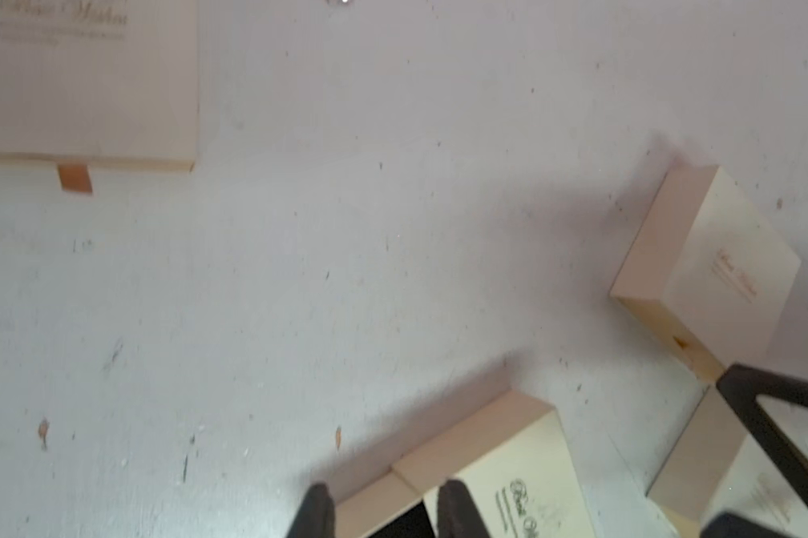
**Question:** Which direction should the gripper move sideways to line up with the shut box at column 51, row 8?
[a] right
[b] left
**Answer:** [b]

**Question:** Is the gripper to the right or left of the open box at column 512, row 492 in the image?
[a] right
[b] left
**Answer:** [b]

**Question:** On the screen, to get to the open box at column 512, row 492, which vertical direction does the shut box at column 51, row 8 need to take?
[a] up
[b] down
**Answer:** [b]

